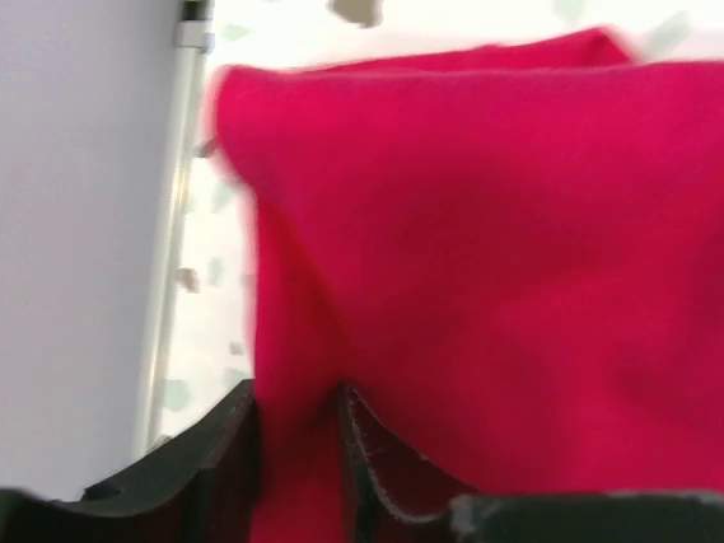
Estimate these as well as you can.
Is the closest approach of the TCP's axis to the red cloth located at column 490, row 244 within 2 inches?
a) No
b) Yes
a)
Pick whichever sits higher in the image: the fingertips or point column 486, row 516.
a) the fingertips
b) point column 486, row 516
a)
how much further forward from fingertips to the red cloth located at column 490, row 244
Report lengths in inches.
0.5 inches
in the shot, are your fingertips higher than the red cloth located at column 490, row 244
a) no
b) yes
a)
